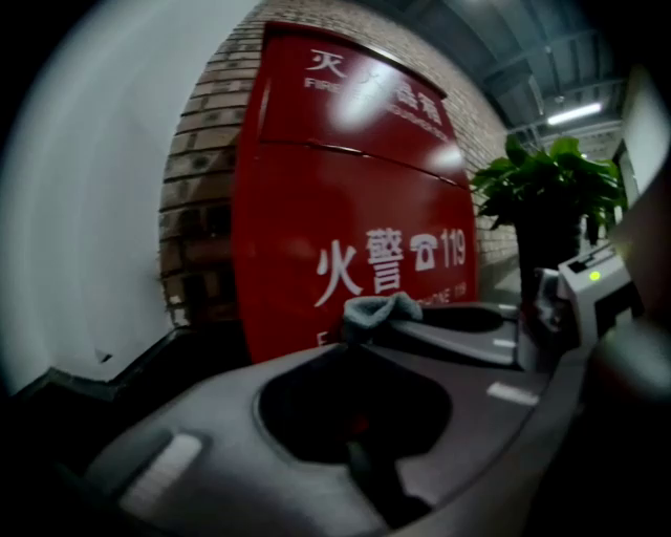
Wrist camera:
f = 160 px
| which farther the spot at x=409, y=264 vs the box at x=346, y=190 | The spot at x=409, y=264. |
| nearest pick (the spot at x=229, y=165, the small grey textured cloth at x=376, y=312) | The small grey textured cloth at x=376, y=312. |
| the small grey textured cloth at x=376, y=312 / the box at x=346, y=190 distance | 101mm. |
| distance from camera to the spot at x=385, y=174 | 141mm. |
